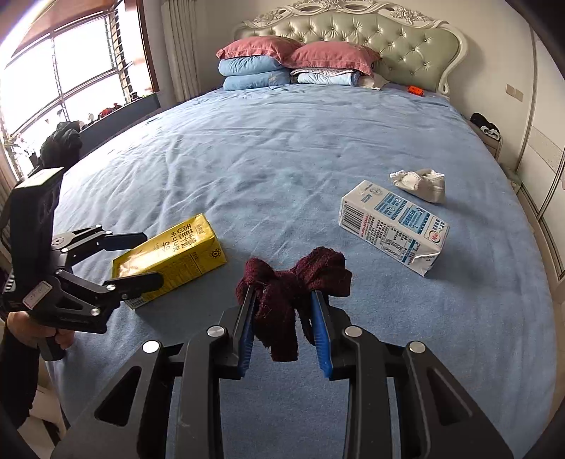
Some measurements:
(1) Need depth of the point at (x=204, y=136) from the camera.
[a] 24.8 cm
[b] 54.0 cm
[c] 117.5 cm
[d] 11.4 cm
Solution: b
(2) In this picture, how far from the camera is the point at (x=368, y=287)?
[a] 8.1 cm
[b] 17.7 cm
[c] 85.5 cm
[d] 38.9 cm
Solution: b
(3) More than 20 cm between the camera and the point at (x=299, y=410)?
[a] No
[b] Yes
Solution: a
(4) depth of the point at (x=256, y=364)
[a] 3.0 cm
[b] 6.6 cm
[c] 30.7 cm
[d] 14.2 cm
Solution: d
